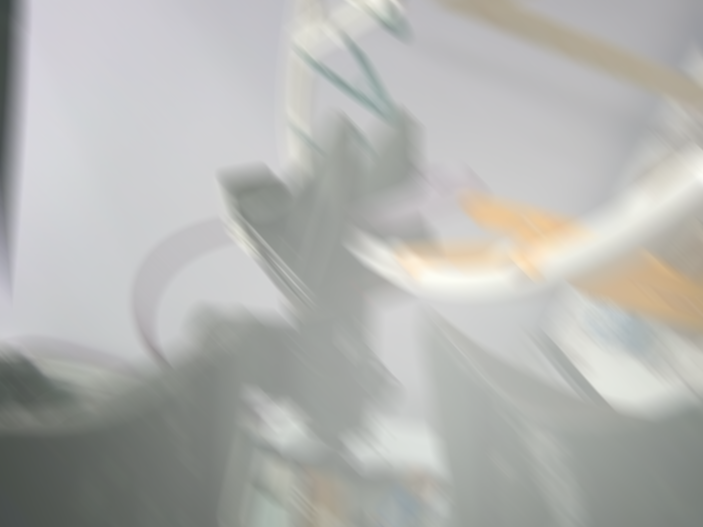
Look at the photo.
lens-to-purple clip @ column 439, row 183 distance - 0.197m
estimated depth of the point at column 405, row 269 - 0.173m
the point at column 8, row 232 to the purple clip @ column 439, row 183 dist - 0.813m
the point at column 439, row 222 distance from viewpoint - 0.706m
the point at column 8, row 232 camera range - 0.718m
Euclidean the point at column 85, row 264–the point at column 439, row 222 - 0.611m
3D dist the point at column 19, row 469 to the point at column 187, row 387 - 0.039m
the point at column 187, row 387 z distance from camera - 0.087m
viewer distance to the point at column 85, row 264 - 0.738m
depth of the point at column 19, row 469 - 0.049m
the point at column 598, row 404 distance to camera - 0.069m
